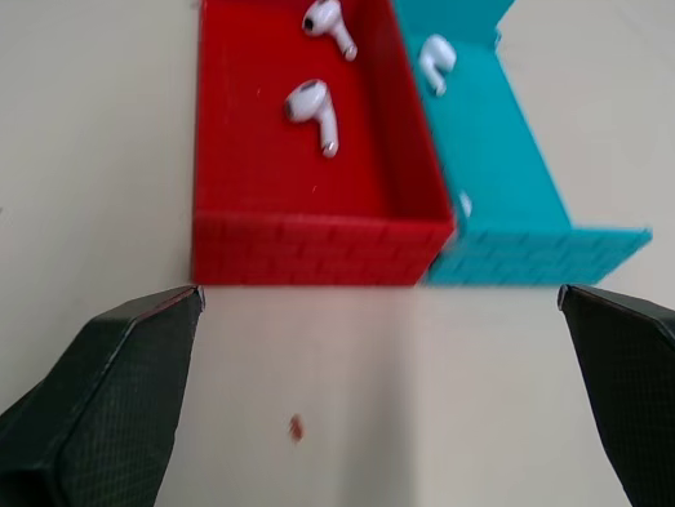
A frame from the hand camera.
please estimate depth for pixel (279, 124)
Around 21 centimeters.
What distance separates pixel (614, 374) from pixel (279, 124)?
I'd say 16 centimeters.
For this image, determine the depth of pixel (453, 400).
Depth: 16 centimeters.
Work out how far pixel (392, 396) is from the camera's viewpoint.
Roughly 15 centimeters.
For this image, determine the depth of pixel (163, 79).
Depth: 21 centimeters.
What's the distance from my viewpoint to pixel (614, 374)?
It's roughly 8 centimeters from the lens.
